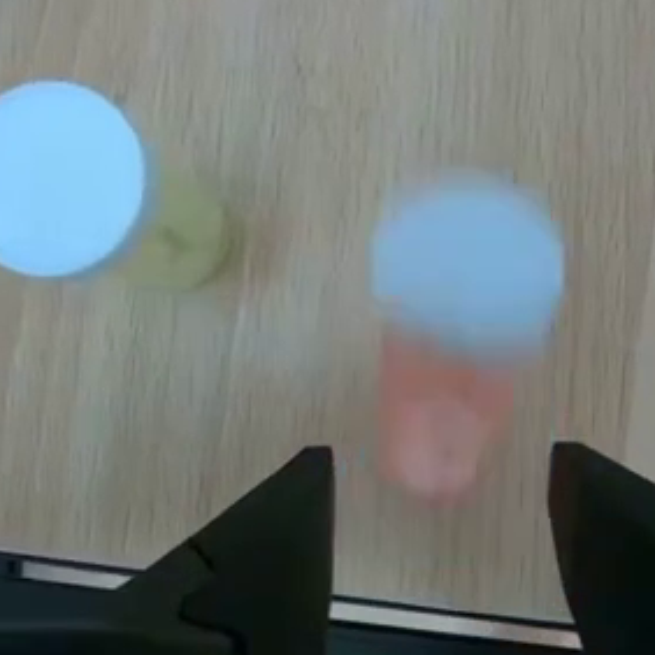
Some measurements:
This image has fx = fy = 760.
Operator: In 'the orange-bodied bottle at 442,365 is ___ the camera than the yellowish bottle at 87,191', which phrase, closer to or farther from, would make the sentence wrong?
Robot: Closer to.
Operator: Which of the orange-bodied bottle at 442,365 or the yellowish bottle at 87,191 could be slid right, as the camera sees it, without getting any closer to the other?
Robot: The orange-bodied bottle.
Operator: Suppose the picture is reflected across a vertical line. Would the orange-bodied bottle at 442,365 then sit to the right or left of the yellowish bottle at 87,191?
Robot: Left.
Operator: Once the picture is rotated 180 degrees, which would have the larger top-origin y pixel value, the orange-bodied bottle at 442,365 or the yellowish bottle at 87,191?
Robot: The yellowish bottle.
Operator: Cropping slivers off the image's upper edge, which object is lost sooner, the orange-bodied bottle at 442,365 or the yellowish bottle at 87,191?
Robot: The yellowish bottle.
